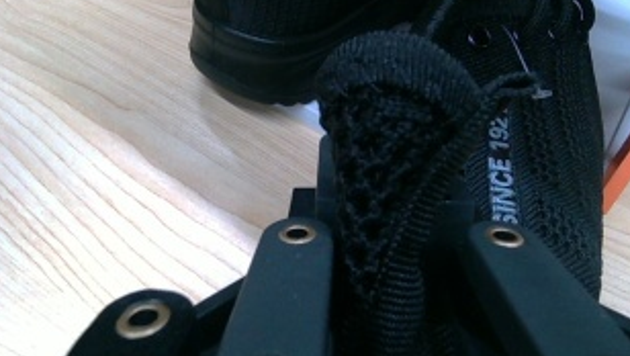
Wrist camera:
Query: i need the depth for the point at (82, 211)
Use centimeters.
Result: 21 cm
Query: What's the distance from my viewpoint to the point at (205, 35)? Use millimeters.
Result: 218 mm
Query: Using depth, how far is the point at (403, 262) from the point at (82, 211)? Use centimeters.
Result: 18 cm
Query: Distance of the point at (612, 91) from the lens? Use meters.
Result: 0.25 m
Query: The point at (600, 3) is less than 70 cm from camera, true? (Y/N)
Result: Y
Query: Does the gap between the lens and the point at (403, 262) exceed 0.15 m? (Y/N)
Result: N
